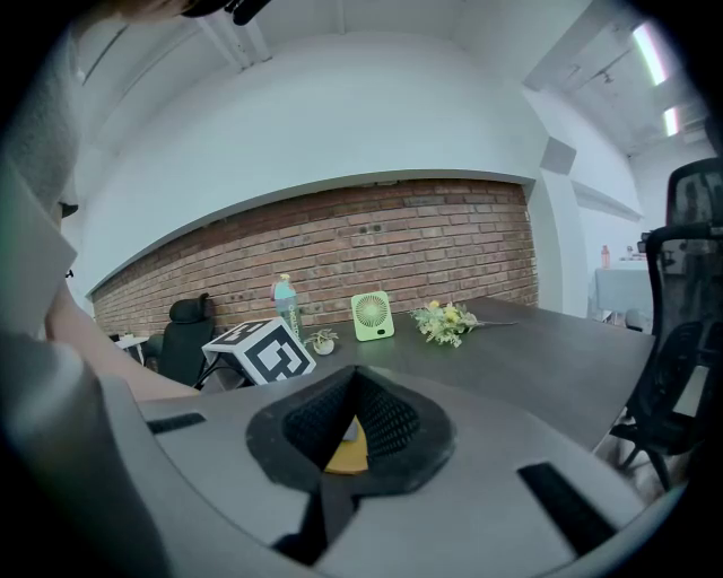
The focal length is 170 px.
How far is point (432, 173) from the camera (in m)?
0.715
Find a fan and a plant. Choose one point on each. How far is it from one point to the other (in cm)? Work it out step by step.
Fan: at (369, 307), depth ≈ 60.1 cm
Plant: at (322, 335), depth ≈ 49.2 cm
Difference in the image plane ≈ 16.3 cm
Depth difference = 60.1 − 49.2 = 10.9 cm
Straight-line distance = √(difference in the image plane² + depth difference²) = √(16.3² + 10.9²) = 19.6 cm
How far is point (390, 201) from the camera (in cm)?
81.8
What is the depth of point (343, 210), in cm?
82.1
